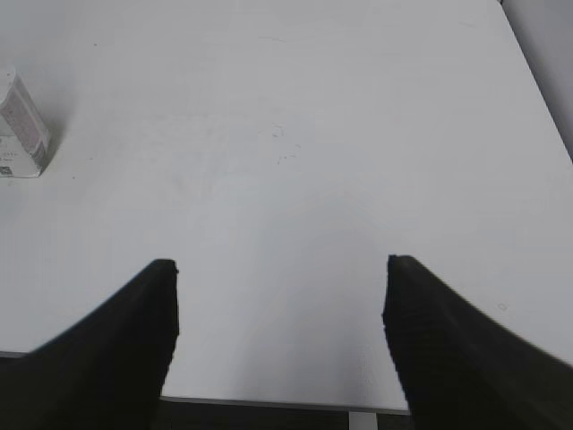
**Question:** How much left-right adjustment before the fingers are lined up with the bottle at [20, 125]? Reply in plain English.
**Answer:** 22.9 cm to the left to line up with the bottle at [20, 125].

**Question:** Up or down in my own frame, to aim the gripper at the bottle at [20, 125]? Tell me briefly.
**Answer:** It's down in the gripper's frame.

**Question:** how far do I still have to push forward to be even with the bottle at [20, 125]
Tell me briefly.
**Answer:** The bottle at [20, 125] is 29.2 cm ahead.

